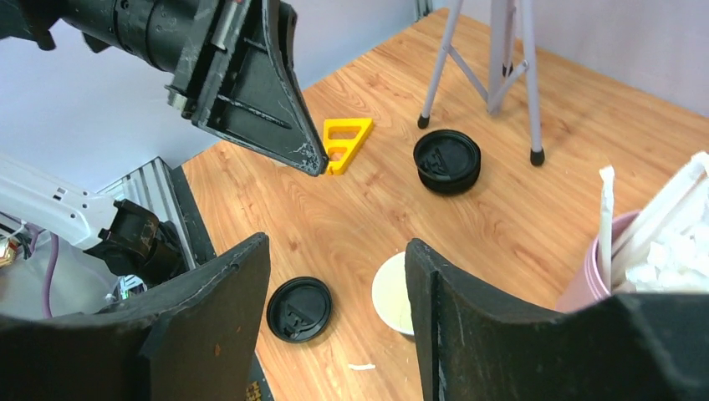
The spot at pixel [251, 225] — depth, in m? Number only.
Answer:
0.609
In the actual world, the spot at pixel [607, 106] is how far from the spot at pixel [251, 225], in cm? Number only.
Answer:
60.9
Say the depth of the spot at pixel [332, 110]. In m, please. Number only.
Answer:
0.734
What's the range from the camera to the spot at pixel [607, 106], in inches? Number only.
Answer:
22.2
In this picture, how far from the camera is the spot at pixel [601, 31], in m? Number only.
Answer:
0.569
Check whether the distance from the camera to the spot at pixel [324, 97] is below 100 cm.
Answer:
Yep
